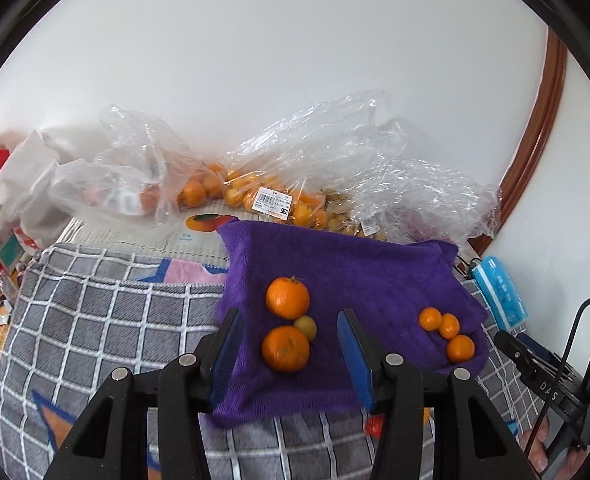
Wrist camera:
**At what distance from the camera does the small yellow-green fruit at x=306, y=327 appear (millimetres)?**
213 mm.

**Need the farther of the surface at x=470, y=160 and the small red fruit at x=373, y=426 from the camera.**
The surface at x=470, y=160.

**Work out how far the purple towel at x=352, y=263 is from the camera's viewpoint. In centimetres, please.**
32.9 cm.

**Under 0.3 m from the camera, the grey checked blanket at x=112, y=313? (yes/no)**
Yes.

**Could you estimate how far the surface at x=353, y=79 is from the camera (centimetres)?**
33.2 cm.

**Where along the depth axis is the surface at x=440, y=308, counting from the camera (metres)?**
0.305 m.

